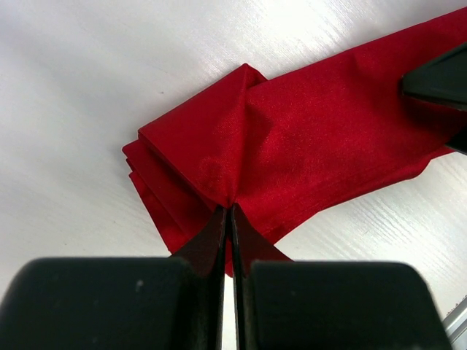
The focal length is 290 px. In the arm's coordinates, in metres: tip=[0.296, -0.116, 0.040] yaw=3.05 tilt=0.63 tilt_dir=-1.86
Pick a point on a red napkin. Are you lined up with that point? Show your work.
Red napkin: pixel (289, 146)
Where the gripper would land if it went straight down: (221, 193)
Error right in the image ≈ 0.037 m
Error up in the image ≈ 0.032 m
Image right, in the arm's axes = (cos(yaw), sin(yaw)) = (cos(3.05), sin(3.05)) = (-0.996, 0.091)
Image up, in the arm's axes = (-sin(yaw), cos(yaw)) = (-0.091, -0.996)
Move = error right * image right + error up * image up = 0.037 * (-0.996, 0.091) + 0.032 * (-0.091, -0.996) = (-0.040, -0.029) m
Goal = tip + move = (0.296, -0.116) + (-0.040, -0.029) = (0.256, -0.145) m
Distance to move = sqrt((-0.040)^2 + (-0.029)^2) = 0.049 m
Lined up (within 0.02 m)? 0.049 >= 0.02, so no
